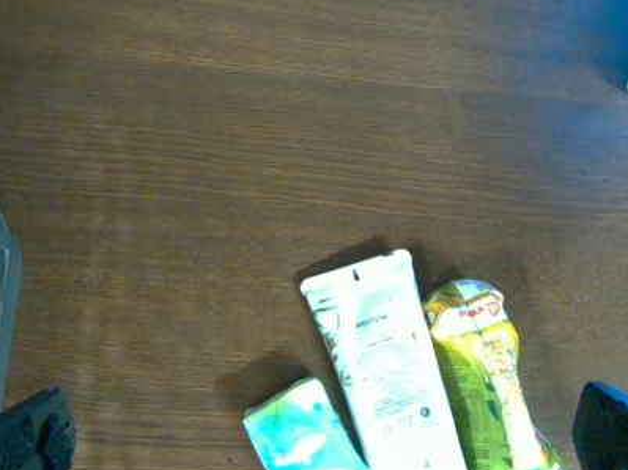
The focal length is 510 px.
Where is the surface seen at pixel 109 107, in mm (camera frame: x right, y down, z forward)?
(-150, -93, 377)

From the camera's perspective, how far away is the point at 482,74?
404 millimetres

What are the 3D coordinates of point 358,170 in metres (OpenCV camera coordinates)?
(0.033, -0.048, 0.379)

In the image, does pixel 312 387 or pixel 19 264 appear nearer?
pixel 312 387

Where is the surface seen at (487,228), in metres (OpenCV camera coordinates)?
(0.128, -0.005, 0.375)

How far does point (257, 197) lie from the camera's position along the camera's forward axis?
0.369 meters

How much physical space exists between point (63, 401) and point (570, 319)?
357 mm

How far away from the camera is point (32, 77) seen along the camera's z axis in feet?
1.240

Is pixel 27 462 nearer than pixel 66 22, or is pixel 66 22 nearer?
pixel 27 462

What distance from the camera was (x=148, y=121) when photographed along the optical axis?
1.235 feet

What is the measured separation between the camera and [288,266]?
1.178ft

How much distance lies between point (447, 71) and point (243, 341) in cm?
26.1

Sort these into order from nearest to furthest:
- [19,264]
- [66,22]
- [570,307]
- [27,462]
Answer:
[27,462], [19,264], [570,307], [66,22]

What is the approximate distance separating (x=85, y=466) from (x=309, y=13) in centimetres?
36.0

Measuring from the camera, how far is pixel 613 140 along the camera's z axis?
0.399m

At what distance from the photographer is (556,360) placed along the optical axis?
0.356 metres

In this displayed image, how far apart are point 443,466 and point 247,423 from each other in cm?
12.1

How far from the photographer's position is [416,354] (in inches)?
12.66

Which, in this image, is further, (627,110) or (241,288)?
(627,110)

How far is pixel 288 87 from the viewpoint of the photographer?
39.0 centimetres

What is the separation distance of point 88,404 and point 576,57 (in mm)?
451

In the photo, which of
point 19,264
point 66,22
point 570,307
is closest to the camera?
point 19,264

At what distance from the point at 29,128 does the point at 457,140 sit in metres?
0.315
